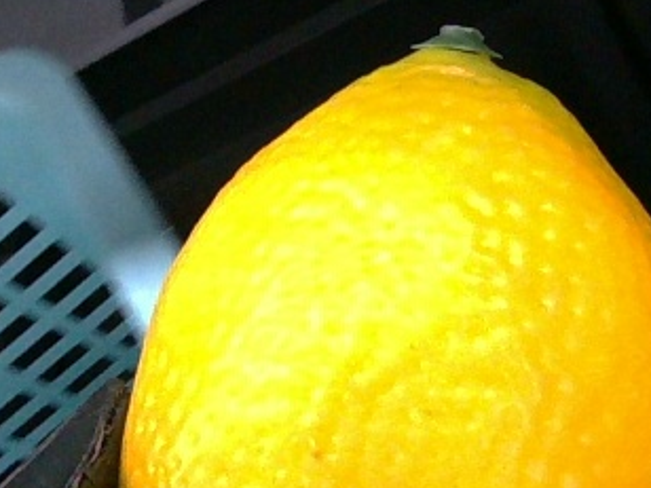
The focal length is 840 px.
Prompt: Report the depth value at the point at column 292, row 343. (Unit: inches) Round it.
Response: 3in.

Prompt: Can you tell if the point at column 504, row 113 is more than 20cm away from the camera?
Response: No.

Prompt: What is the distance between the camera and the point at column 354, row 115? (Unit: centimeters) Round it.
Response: 8cm.

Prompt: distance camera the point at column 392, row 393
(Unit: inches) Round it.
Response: 3in.

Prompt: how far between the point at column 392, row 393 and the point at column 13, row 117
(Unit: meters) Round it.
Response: 0.21m.

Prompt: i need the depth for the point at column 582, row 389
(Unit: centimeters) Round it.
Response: 7cm.

